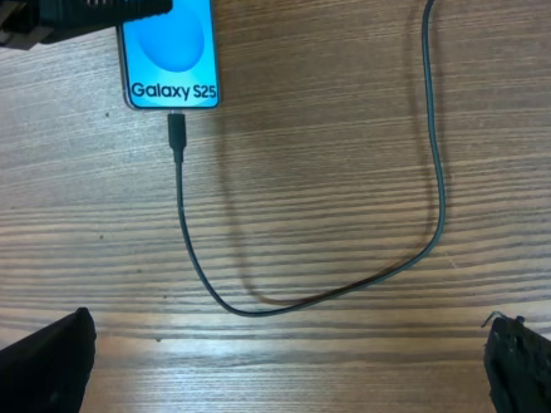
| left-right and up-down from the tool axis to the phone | Left 0.088 m / up 0.043 m. |
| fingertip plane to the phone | 0.228 m. |
